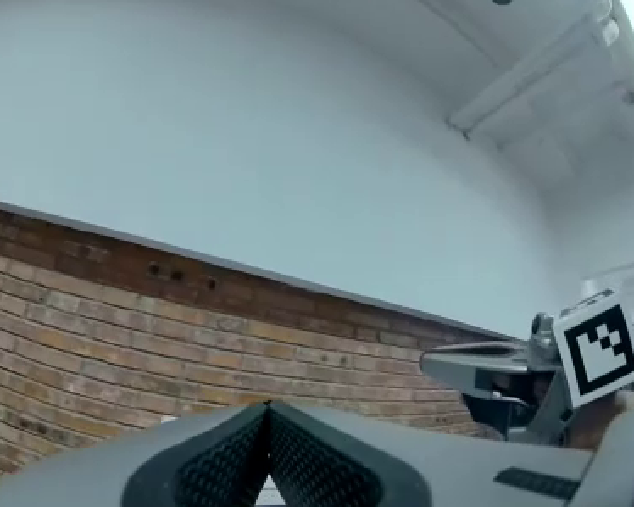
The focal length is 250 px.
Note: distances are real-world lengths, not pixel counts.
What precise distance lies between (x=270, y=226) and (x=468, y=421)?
4.936ft

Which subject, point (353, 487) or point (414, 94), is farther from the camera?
point (414, 94)

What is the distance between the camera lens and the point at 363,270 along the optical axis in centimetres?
96.1

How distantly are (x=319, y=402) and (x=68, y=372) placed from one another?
0.86 metres

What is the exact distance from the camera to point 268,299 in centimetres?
87.9

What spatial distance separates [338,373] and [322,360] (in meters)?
0.09

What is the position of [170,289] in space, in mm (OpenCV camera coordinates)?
(-468, 110, 727)

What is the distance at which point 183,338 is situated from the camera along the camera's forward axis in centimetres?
70.2

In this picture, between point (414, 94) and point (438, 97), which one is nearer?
point (414, 94)

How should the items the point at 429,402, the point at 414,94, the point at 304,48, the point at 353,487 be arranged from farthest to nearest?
1. the point at 414,94
2. the point at 304,48
3. the point at 429,402
4. the point at 353,487

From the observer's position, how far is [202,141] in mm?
800

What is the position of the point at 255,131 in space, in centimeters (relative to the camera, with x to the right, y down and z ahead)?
(-21.9, -47.0, 91.8)

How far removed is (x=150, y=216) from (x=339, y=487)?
2.577 feet

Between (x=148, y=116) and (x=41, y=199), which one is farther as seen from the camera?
(x=148, y=116)

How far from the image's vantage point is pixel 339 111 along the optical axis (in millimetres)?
1192

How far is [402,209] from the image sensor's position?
1177 mm

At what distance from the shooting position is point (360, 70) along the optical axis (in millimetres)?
1433

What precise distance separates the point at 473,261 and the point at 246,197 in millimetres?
1248

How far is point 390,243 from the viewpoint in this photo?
107.3 cm

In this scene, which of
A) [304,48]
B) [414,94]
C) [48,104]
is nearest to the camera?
[48,104]

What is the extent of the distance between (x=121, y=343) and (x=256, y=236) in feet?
1.80

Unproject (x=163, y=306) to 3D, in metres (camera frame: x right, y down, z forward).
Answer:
(-0.481, 0.162, 0.700)

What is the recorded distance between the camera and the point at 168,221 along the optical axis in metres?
0.67
